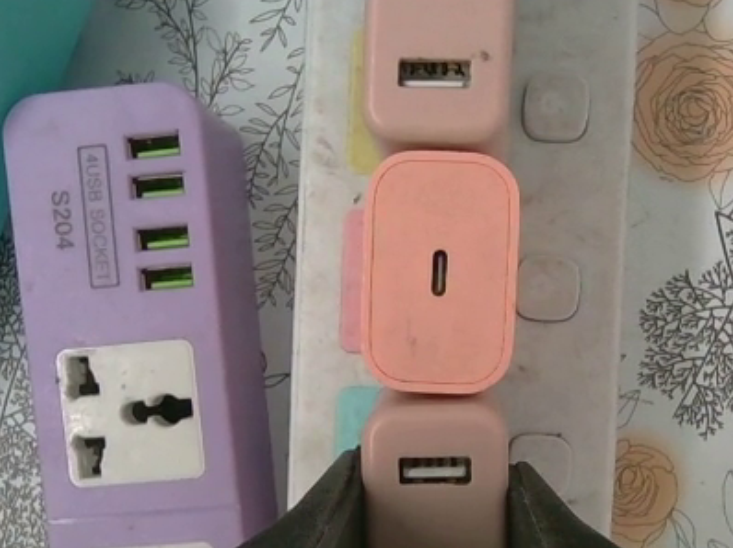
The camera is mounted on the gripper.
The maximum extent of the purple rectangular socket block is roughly 11.0cm.
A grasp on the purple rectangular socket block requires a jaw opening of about 5.4cm.
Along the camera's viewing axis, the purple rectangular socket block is 17.1cm out.
